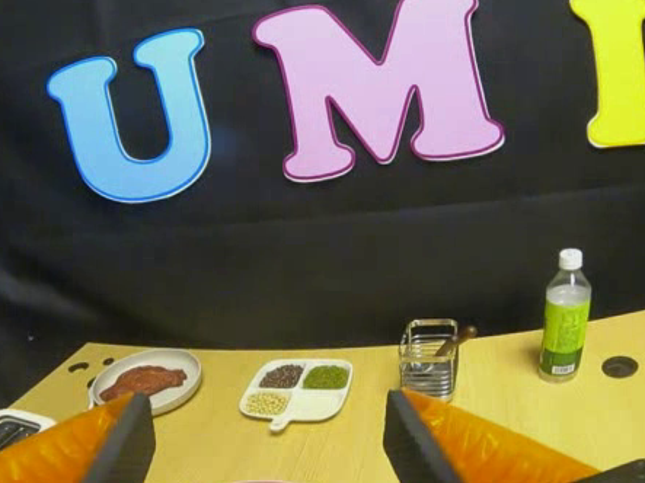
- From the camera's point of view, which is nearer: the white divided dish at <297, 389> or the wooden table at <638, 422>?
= wooden table
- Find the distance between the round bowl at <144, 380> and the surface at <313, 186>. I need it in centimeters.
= 47.2
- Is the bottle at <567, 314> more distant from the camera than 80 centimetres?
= nope
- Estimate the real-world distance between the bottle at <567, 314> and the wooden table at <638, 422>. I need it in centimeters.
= 19.5
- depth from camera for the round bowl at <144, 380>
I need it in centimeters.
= 74.8
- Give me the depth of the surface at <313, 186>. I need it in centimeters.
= 74.4
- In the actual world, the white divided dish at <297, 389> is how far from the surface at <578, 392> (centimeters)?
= 40.9
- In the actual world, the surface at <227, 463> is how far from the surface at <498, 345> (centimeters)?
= 45.7
